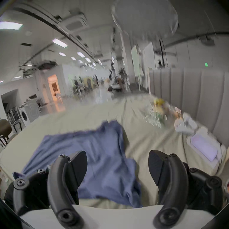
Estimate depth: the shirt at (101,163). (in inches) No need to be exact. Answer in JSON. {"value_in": 12}
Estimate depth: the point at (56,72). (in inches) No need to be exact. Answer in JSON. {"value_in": 223}
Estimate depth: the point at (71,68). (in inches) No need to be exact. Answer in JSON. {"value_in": 240}
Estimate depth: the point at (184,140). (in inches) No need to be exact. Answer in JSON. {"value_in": 12}
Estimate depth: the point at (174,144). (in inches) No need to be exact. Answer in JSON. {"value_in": 12}
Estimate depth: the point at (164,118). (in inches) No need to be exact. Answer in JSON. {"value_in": 20}
